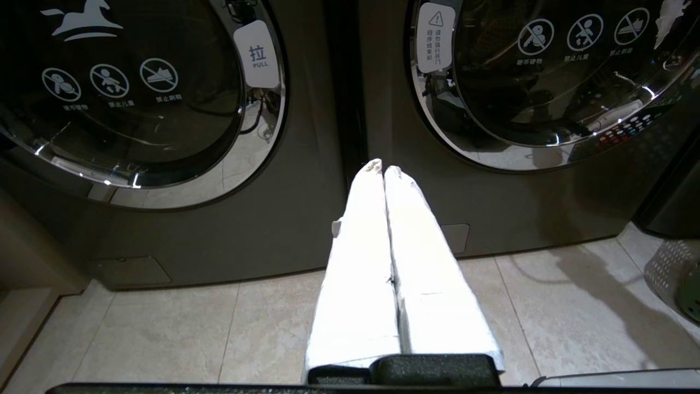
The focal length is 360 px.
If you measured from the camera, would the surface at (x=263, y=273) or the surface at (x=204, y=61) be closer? surface at (x=204, y=61)
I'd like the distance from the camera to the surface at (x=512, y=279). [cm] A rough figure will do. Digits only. 86
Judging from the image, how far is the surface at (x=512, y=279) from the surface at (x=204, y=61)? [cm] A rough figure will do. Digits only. 80
